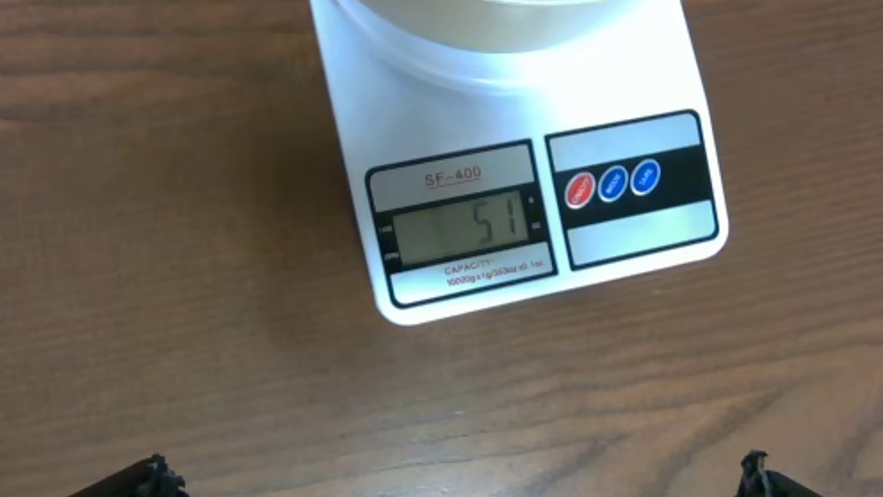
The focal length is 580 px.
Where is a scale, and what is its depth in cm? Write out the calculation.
Position in the image: (422, 109)
Opposite edges: (343, 154), (700, 77)
Size in the image = sqrt((700 - 343)^2 + (154 - 77)^2) = 365 px
Actual size ≈ 15.0 cm
Distance from the camera = focal length * actual size / size in the image = 580 * 15.0 / 365 = 23.8 cm
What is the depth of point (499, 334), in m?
0.24
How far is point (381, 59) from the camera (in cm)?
22.2
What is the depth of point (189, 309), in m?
0.23
